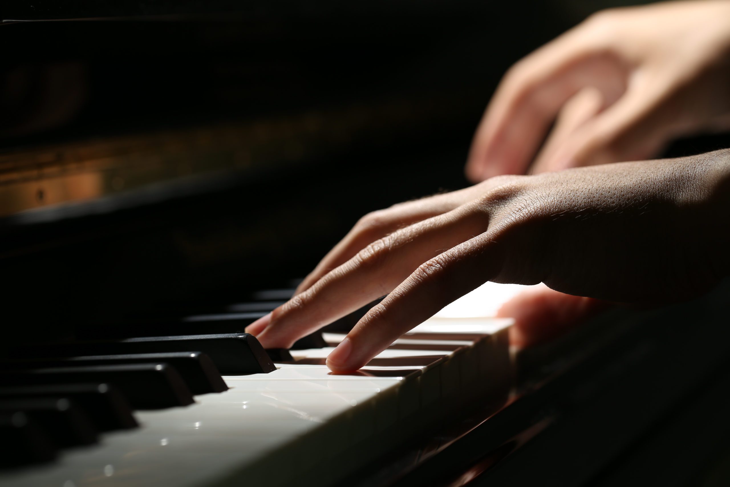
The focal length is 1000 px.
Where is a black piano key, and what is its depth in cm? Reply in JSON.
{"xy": [208, 344], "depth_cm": 32.8}
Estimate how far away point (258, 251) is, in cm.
46.2
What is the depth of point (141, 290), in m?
0.41
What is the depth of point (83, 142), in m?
0.41
